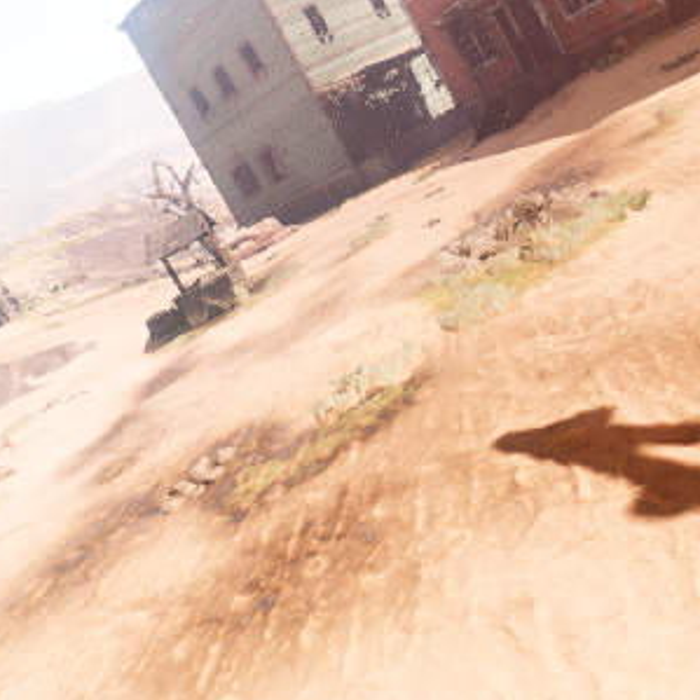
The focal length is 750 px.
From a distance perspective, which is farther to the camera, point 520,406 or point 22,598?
point 22,598

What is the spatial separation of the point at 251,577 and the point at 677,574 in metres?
2.72

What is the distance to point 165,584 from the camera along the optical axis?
557 centimetres

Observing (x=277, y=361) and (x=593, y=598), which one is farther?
(x=277, y=361)

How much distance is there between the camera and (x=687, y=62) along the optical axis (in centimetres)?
1414

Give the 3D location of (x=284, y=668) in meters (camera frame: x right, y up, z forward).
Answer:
(-0.33, -1.53, 3.95)

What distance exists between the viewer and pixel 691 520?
3.33 m

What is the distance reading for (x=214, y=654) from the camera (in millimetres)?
4398

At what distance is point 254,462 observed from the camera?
689 centimetres

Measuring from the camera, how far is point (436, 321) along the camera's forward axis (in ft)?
25.2

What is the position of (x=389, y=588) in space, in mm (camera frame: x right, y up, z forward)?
(196, -1189, 4079)

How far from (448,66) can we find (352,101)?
476cm

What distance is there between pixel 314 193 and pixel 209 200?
33195 millimetres

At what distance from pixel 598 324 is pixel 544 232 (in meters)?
2.55

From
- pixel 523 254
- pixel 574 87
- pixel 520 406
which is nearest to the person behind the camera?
pixel 520 406

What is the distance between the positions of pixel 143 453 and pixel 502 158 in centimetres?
991

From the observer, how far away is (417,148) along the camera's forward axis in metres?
27.2

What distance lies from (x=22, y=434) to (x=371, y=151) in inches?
641

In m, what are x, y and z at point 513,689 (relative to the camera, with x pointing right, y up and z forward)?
(0.61, -1.24, 3.06)

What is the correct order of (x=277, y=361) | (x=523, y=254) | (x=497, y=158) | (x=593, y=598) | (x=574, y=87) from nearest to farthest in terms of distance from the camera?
(x=593, y=598)
(x=523, y=254)
(x=277, y=361)
(x=497, y=158)
(x=574, y=87)

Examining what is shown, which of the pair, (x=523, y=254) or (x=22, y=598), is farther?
(x=523, y=254)

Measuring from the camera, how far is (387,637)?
3693mm

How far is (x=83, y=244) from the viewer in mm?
51334
